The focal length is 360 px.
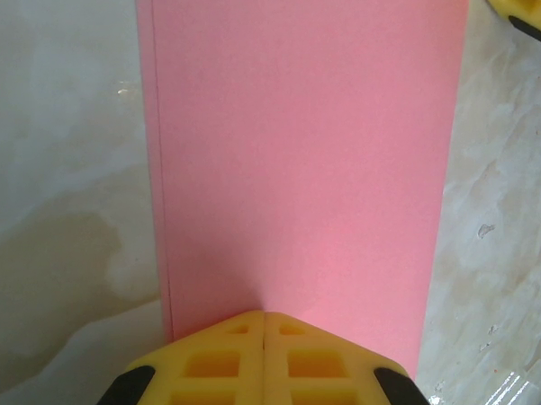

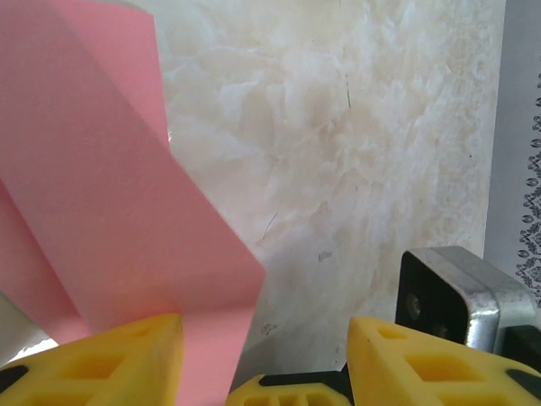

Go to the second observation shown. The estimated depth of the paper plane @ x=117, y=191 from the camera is 9 centimetres.
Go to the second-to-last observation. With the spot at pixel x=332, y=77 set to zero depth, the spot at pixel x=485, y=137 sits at 5 centimetres.
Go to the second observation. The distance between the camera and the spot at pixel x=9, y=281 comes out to 9 centimetres.
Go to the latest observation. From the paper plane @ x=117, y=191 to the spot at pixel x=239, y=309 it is 5 centimetres.
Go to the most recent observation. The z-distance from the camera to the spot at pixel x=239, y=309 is 10 centimetres.
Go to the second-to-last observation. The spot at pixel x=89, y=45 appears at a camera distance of 6 centimetres.
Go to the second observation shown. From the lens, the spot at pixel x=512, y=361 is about 7 centimetres away.
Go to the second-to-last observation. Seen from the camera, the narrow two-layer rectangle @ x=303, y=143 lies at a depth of 8 centimetres.
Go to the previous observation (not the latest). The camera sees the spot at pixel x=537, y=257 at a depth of 20 centimetres.
